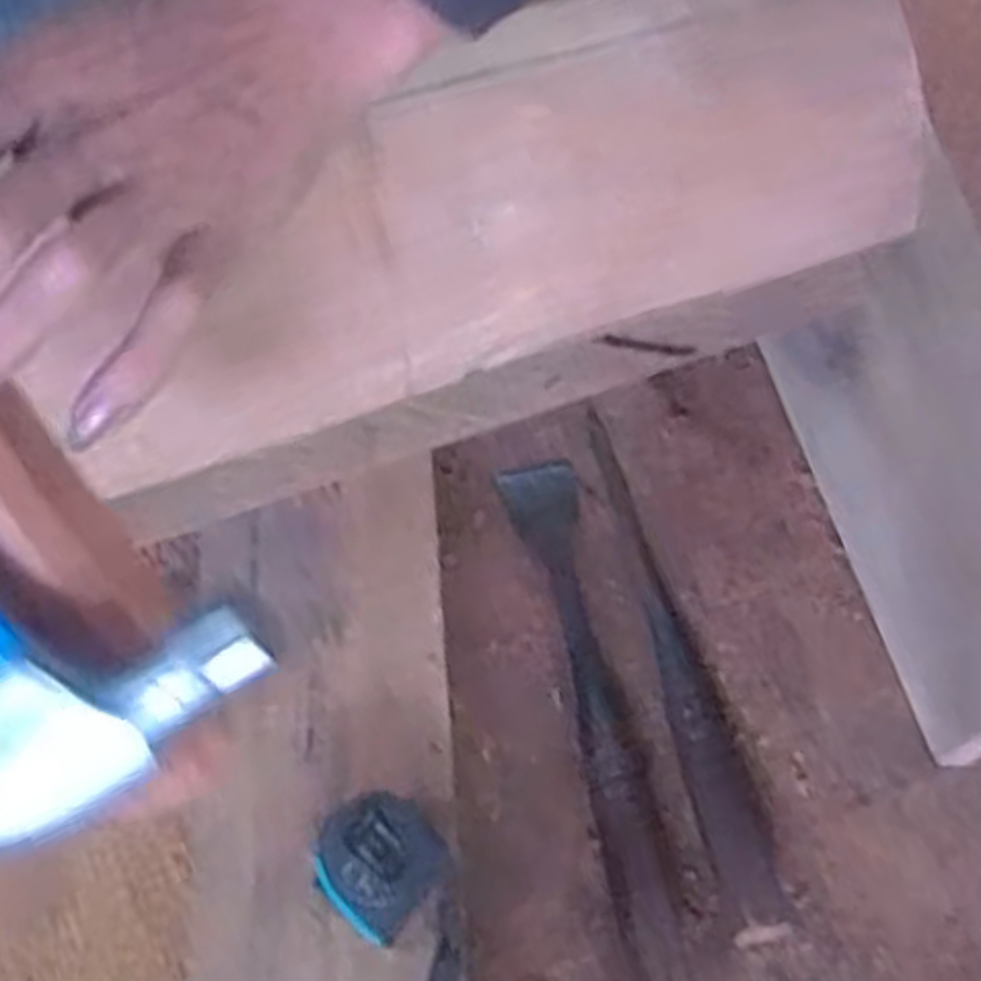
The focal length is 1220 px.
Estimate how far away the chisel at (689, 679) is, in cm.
80.4
